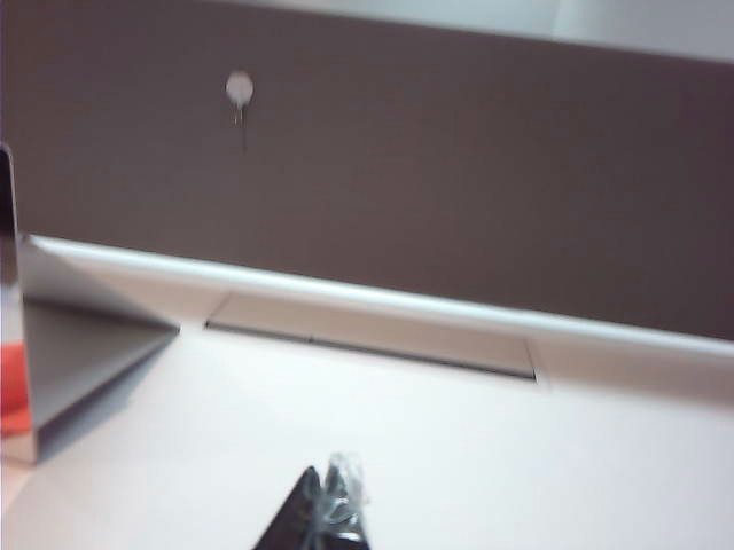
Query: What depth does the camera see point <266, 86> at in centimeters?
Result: 59.1 cm
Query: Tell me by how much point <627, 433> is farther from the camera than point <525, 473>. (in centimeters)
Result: 6.5 cm
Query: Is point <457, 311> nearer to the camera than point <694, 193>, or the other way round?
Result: point <694, 193>
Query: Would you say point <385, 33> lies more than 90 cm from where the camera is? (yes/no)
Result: no
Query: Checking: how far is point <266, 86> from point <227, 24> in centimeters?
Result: 7.4 cm
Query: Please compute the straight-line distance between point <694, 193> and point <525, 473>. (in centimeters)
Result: 37.2 cm
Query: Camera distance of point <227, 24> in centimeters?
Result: 57.1 cm
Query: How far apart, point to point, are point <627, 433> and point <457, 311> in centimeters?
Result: 24.9 cm
